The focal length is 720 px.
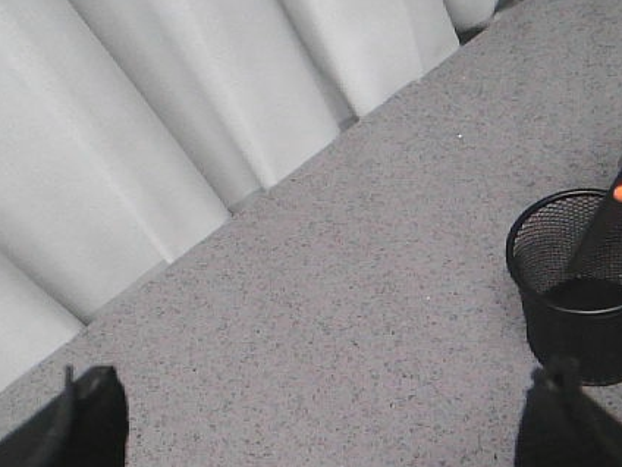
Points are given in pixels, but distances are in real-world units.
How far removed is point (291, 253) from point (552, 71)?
0.942ft

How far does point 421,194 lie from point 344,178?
0.077m

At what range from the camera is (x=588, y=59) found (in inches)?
25.29

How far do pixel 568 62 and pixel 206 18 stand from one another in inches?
13.01

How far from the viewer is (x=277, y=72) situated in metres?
0.606

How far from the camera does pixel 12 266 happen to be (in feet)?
1.890

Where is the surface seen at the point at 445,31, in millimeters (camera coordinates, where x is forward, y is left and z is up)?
(687, -129, 193)

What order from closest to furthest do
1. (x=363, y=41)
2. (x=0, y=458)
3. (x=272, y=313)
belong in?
(x=0, y=458)
(x=272, y=313)
(x=363, y=41)

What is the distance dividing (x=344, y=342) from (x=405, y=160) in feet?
0.602

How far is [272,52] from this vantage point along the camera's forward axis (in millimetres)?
593

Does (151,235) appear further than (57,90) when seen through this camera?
Yes

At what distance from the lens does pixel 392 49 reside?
0.657m

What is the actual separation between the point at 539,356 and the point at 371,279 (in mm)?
144

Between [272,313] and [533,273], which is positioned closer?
[533,273]

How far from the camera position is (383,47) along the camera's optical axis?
2.140 ft

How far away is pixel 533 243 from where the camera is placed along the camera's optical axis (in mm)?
461

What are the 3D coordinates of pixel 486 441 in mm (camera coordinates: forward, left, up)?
(467, -112, -133)

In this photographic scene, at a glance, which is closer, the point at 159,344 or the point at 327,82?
the point at 159,344

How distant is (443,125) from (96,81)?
30.4 centimetres

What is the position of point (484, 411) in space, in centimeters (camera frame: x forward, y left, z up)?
(47.8, -11.4, -11.7)

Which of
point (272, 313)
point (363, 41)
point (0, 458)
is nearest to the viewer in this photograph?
point (0, 458)

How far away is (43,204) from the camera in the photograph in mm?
572

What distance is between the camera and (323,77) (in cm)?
66.5
